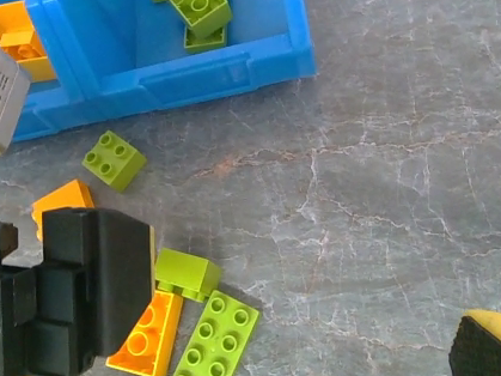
**Question:** Depth estimate for the slim orange brick located at 144,356, please. In cm, please.
**Answer:** Approx. 27.4 centimetres

**Question:** Please work out how wide the small green block located at 111,159 is. In cm, please.
**Answer:** Approx. 3.6 centimetres

**Question:** how far is the small green block located at 111,159 from the slim orange brick located at 144,356 in real life
In cm, please.
**Answer:** Approx. 13.3 centimetres

**Question:** Where along the depth axis is the small green block located at 111,159, counting from the camera? In cm, please.
**Answer:** Approx. 33.3 centimetres

